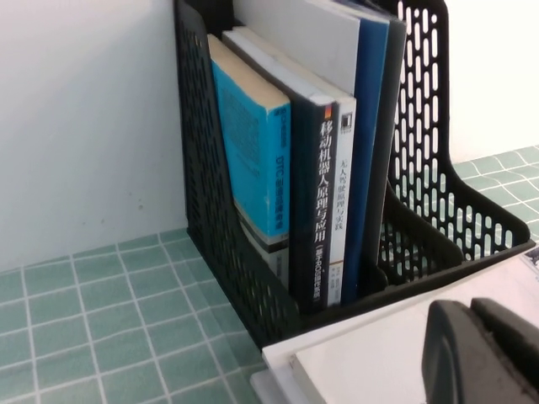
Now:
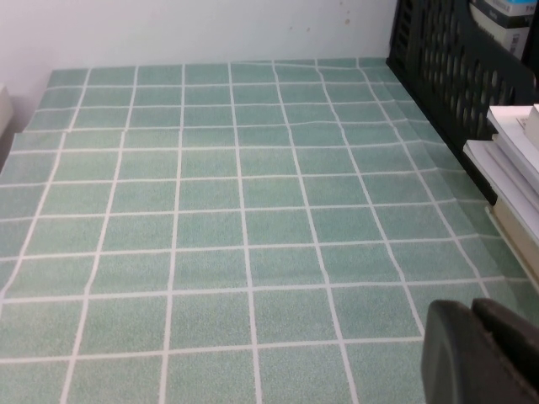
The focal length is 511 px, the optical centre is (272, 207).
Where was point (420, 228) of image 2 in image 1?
out of view
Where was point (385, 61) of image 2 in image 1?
[185, 230]
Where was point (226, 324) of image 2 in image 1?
out of view
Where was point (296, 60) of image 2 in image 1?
[96, 247]
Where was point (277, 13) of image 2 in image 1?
[66, 213]
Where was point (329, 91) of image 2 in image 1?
[133, 283]
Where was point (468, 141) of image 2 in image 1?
[253, 375]
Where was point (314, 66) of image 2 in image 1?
[116, 253]
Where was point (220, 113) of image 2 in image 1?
[15, 342]
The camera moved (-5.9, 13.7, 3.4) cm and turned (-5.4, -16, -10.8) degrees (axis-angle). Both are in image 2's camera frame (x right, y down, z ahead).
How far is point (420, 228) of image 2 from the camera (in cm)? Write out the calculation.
Same point in image 1: out of view, so can't triangulate
Depth by eye ≈ 37.4 cm
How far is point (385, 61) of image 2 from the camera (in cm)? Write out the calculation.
Same point in image 1: (185, 230)
Lens distortion: small
With the camera's turn undone = (185, 230) rotated by (5.4, 16, 10.8) degrees = (330, 179)
Disparity in y = 179 - 61 = 118 px
Pixels from centre = 179 - 207 = -28 px
Depth = (focal length × move down - pixels from centre × move ahead) / disparity = (511 × 13.7 - (-28) × 3.4) / 118 = (7000.7 - (-95.2)) / 118 = 7095.9 / 118 = 60.1 cm
